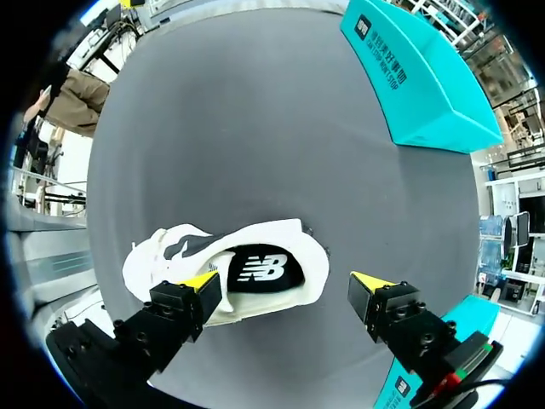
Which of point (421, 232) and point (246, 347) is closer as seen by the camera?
point (246, 347)

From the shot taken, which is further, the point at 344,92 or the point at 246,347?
the point at 344,92

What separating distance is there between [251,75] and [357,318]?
0.45m

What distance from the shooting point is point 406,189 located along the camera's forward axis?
0.817ft

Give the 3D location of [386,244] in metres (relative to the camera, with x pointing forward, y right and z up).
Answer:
(0.243, 0.155, -0.053)

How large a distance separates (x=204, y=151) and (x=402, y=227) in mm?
329

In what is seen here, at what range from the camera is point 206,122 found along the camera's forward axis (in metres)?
0.23

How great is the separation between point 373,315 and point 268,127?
0.25m

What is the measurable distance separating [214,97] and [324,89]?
0.605ft

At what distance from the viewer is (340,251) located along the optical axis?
239 mm

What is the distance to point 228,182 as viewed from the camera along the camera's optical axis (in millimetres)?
233

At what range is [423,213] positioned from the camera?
250 millimetres

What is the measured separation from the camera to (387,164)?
0.814 ft

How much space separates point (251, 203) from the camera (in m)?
0.23

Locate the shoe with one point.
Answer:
(231, 268)

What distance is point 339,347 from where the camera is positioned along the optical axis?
234 millimetres

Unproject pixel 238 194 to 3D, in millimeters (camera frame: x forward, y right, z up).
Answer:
(233, -64, 20)
